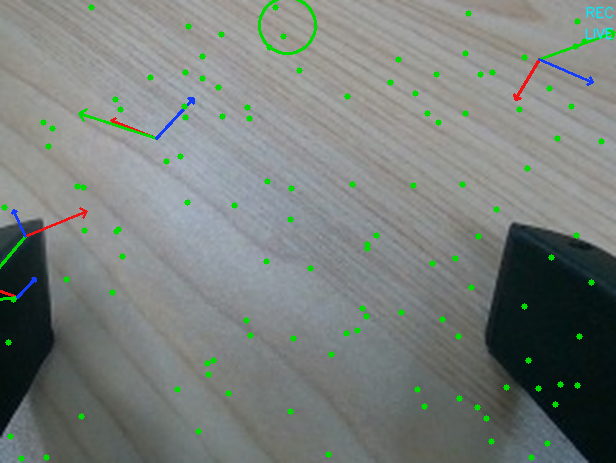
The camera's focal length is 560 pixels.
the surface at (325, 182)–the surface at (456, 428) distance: 5.2 centimeters
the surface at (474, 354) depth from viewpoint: 10.6 centimeters
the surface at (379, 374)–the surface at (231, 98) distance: 6.8 centimeters
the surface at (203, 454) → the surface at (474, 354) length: 5.1 centimeters
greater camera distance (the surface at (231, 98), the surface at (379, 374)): the surface at (231, 98)
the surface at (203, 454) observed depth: 9.0 centimeters
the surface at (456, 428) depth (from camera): 9.9 centimeters
